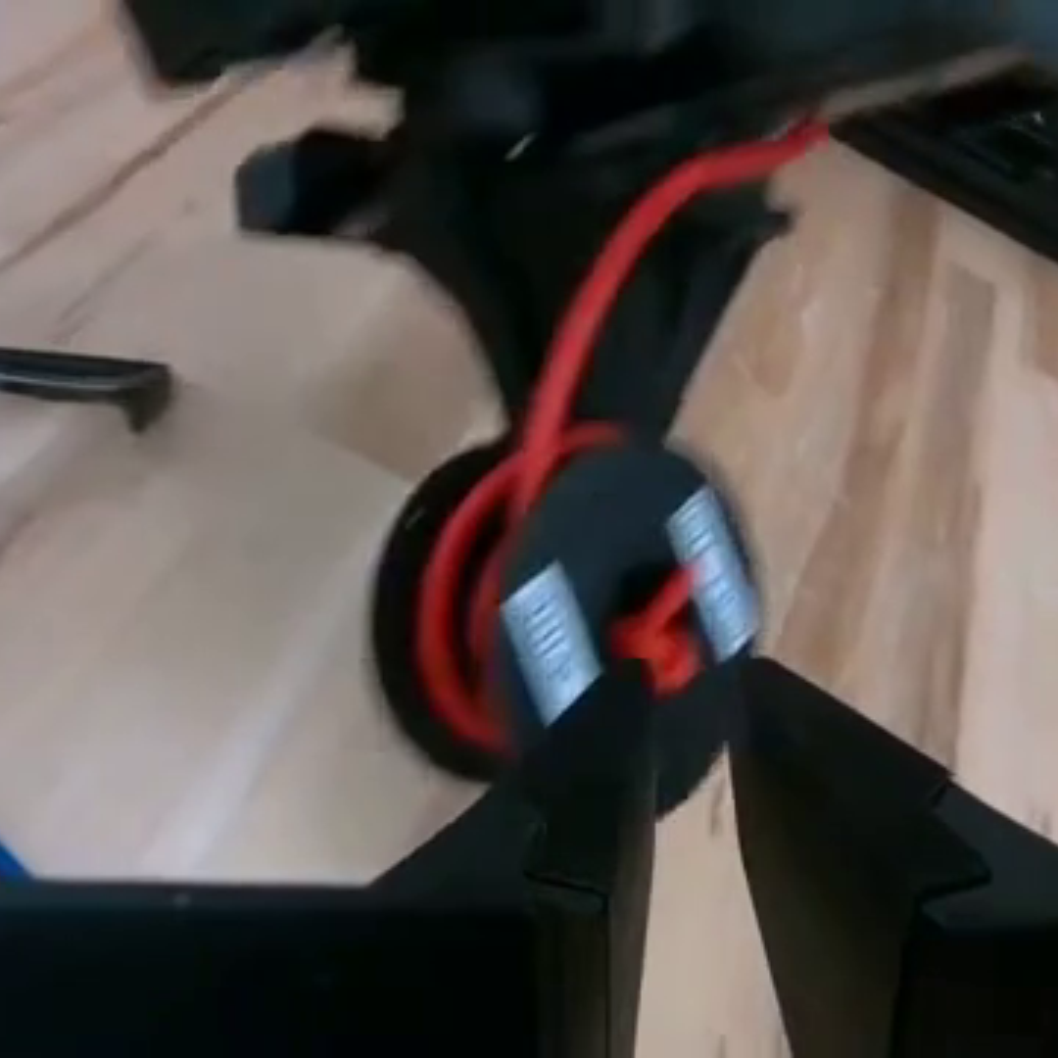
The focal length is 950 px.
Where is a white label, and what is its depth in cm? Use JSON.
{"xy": [542, 612], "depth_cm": 14.7}
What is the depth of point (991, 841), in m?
0.063
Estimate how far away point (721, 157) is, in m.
0.154
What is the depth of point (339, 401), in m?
0.270
